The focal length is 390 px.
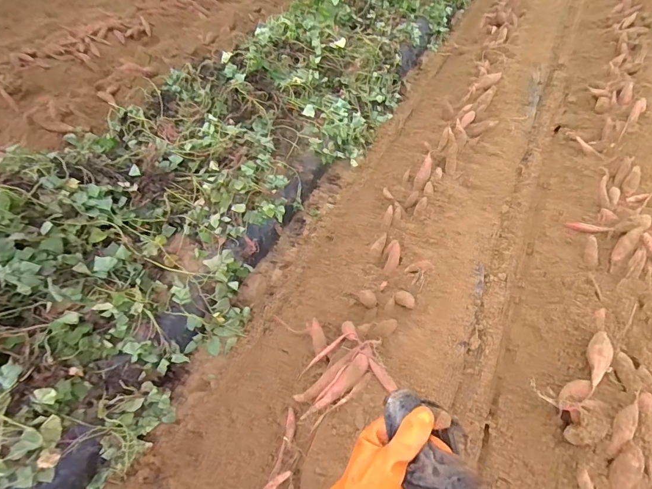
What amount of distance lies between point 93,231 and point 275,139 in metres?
0.950

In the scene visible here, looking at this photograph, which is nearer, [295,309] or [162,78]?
[295,309]

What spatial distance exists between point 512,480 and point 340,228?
50.32 inches

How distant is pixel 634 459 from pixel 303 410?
0.986m

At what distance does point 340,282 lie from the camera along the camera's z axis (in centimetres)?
167.8

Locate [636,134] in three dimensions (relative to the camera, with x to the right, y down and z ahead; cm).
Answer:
(169.9, -60.1, 198.5)

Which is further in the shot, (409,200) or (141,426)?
(409,200)

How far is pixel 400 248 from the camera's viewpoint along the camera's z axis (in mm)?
1675

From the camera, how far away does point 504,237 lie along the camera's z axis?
177.1 cm

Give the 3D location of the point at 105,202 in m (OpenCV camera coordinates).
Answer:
(-0.911, -0.175, 1.684)

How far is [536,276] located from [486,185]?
580 millimetres

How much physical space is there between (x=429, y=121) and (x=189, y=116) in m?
1.404

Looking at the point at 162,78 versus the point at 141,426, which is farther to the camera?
the point at 162,78

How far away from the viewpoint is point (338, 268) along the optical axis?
5.715 feet

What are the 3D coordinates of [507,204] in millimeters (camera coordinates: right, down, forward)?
(931, -206, 1910)

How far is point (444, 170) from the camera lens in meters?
1.993

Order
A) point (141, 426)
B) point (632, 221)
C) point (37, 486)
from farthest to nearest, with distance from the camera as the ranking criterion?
point (632, 221), point (141, 426), point (37, 486)

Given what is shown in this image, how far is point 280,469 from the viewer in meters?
1.194

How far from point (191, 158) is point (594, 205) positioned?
195.7 centimetres

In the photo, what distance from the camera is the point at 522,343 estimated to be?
1.469 meters

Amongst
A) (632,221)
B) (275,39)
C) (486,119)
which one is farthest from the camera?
(275,39)

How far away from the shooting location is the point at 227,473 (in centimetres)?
125.5

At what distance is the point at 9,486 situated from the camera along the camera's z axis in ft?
3.792
